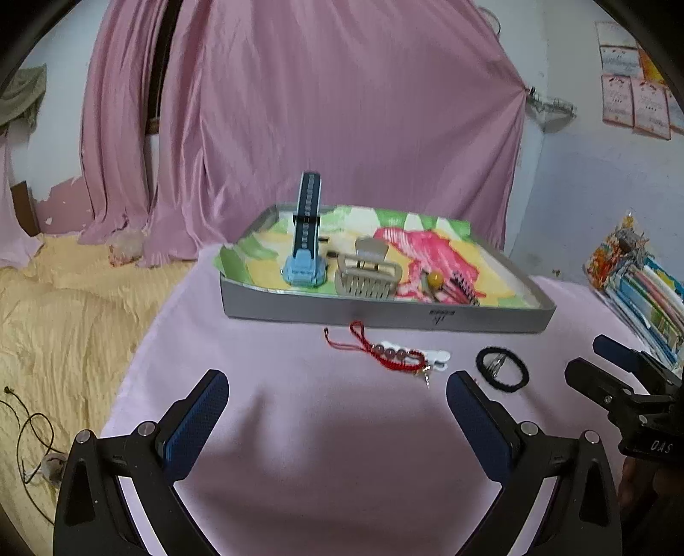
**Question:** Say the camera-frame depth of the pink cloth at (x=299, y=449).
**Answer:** 0.127m

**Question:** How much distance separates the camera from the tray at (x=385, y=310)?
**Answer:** 0.202m

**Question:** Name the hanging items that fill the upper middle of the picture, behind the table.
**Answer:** Pink curtains

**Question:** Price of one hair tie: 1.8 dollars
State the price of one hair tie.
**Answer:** 1.8 dollars

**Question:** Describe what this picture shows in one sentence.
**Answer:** Robot gripper fingers reach toward a table covered in pale pinkish cloth, with a grey tray of small items, a red cord bracelet and a black loop on it, in front of pink curtains.

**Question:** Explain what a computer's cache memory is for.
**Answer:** It keeps frequently used data close to the processor so it can be accessed faster.

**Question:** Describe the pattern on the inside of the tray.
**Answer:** It has irregular patches of green, yellow, white and pinkish red.

